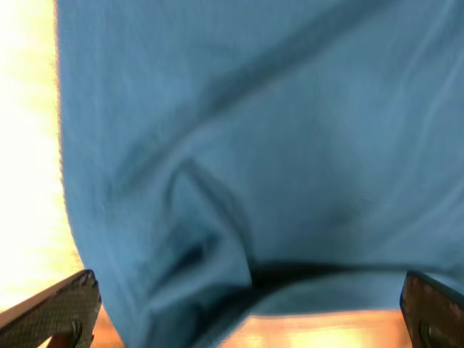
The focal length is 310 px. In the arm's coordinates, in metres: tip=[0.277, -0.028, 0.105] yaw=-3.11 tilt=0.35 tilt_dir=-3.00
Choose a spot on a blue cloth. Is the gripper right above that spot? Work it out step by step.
Blue cloth: pixel (311, 140)
Where the gripper would land: (187, 154)
Error right in the picture ≈ 0.090 m
Error up in the picture ≈ 0.000 m
Picture right, in the arm's axes = (cos(yaw), sin(yaw)) = (cos(-3.11), sin(-3.11)) = (-1.000, -0.032)
Picture up, in the arm's axes = (-sin(yaw), cos(yaw)) = (0.032, -1.000)
Move = error right · picture right + error up · picture up = 0.090 · (-1.000, -0.032) + 0.000 · (0.032, -1.000) = (-0.090, -0.003) m
Target = tip + move = (0.277, -0.028) + (-0.090, -0.003) = (0.187, -0.031) m
Length of the move = √((-0.090)² + (-0.003)²) = 0.090 m
Lined up (within 0.02 m)? 0.090 ≥ 0.02, so no
